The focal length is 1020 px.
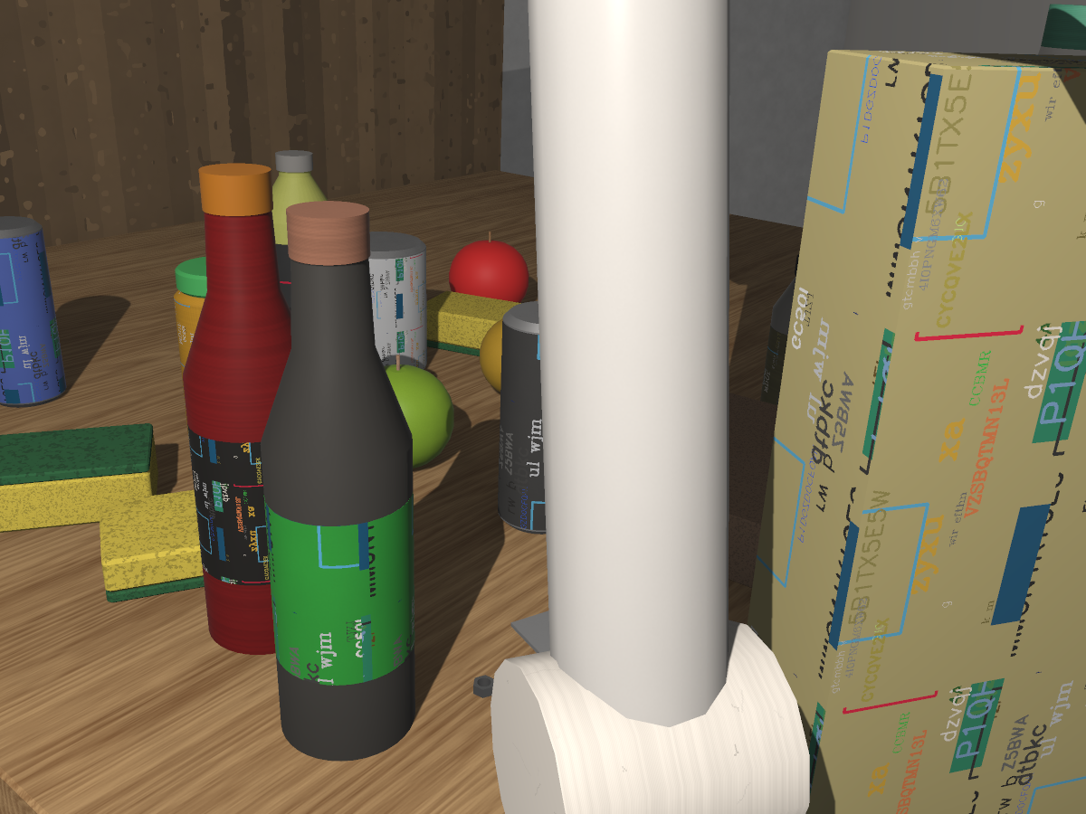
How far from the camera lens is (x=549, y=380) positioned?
25.6 cm

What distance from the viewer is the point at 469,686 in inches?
19.17

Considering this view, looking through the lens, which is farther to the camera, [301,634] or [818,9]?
[818,9]

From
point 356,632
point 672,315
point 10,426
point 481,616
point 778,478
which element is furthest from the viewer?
point 10,426

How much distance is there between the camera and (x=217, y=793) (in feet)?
1.37

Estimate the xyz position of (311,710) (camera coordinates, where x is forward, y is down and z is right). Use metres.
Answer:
(0.429, 0.127, -0.097)

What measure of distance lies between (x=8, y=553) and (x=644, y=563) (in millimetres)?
464

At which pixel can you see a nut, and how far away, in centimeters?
(483,686), 48.7 centimeters

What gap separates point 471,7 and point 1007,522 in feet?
4.79

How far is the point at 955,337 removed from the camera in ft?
1.00

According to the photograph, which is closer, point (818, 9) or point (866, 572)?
point (866, 572)

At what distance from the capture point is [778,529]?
37.4cm

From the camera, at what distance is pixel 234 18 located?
1.29m

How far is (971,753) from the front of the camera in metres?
0.39

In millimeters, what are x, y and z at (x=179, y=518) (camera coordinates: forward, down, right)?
(572, 62, -203)

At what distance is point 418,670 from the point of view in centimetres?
49.7

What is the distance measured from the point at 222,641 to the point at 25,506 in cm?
17.7

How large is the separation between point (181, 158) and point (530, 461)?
89.0 cm
